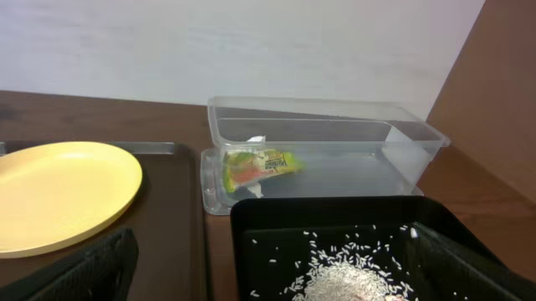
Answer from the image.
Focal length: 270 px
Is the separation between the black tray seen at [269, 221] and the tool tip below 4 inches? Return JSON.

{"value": false}

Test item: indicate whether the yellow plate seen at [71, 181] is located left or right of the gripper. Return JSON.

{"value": "left"}

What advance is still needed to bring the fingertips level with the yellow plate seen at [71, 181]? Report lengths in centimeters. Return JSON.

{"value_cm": 21.5}

